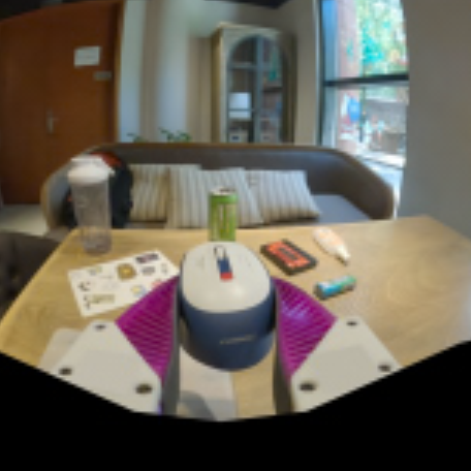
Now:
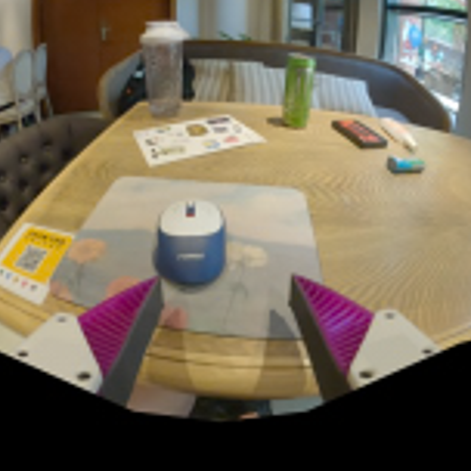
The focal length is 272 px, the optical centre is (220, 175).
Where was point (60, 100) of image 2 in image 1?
[10, 190]
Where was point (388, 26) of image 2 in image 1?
[327, 103]
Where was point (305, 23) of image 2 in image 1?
[243, 112]
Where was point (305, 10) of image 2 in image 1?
[243, 99]
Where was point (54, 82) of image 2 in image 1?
[4, 170]
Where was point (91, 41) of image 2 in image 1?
[38, 132]
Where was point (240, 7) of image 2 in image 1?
[180, 100]
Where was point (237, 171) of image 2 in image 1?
hidden
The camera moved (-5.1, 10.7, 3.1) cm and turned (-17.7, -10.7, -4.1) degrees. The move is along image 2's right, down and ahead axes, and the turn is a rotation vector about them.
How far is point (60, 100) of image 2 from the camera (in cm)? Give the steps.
Match in image 1: (10, 190)
Lens distortion: too large to triangulate
Depth by eye: about 300.1 cm
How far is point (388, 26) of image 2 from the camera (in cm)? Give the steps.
Match in image 1: (327, 103)
Lens distortion: too large to triangulate
Depth by eye: about 179.1 cm
